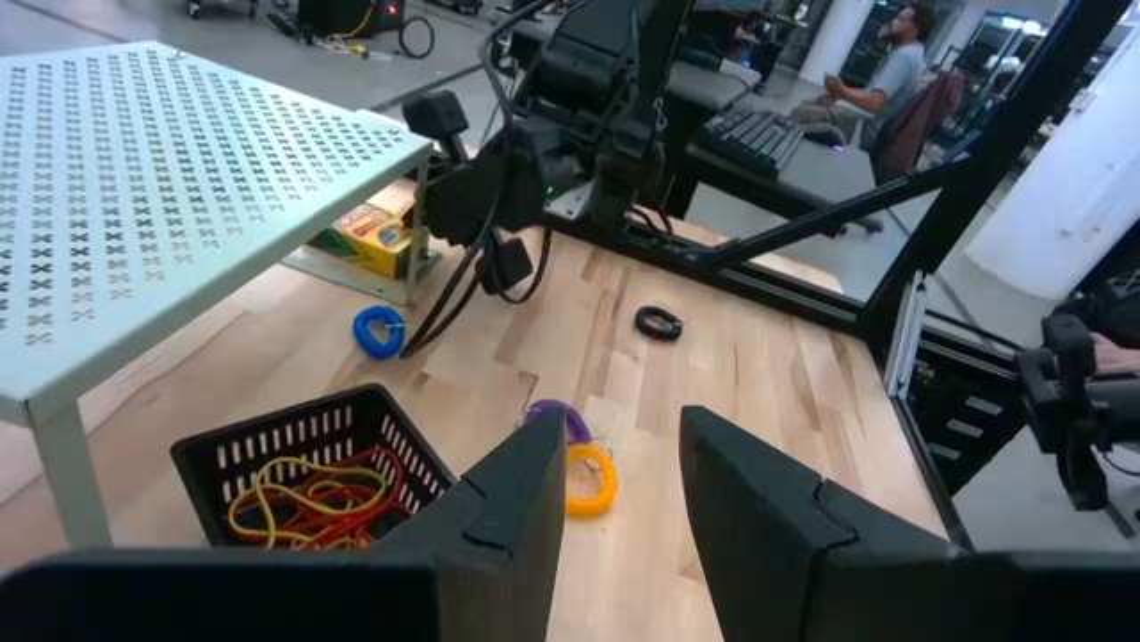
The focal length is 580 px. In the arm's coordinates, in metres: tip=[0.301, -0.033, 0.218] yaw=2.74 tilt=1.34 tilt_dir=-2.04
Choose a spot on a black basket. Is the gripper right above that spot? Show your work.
Black basket: at (333, 427)
Where the gripper would land: below the picture
Gap right in the picture ~ -0.104 m
Gap up in the picture ~ 0.170 m
Picture right, in the arm's axes = (cos(yaw), sin(yaw)) = (cos(2.74), sin(2.74)) = (-0.920, 0.391)
Picture up, in the arm's axes = (-sin(yaw), cos(yaw)) = (-0.391, -0.920)
Move = gap right * picture right + gap up * picture up = -0.104 * (-0.920, 0.391) + 0.170 * (-0.391, -0.920) = (0.029, -0.197) m
New position = tip + move = (0.301, -0.033) + (0.029, -0.197) = (0.330, -0.230) m
Length of the move = sqrt(0.029**2 + (-0.197)**2) = 0.199 m
Lined up (within 0.02 m)? 0.199 >= 0.02, so no
